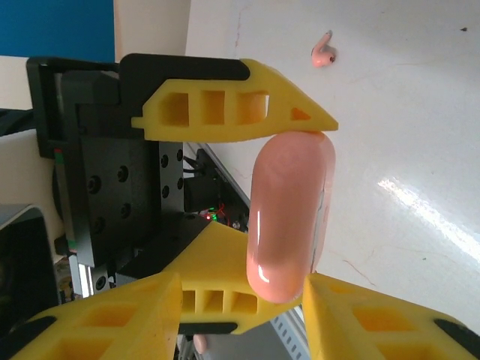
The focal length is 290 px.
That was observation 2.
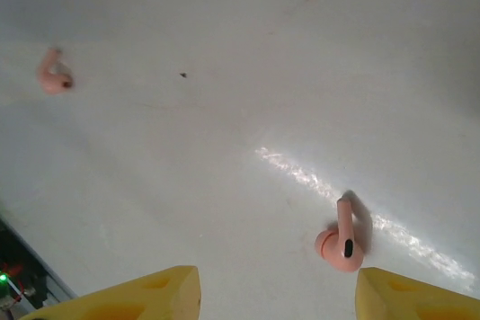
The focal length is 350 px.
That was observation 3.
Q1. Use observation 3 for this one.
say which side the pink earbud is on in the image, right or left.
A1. right

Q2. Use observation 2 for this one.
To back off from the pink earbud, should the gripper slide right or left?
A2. left

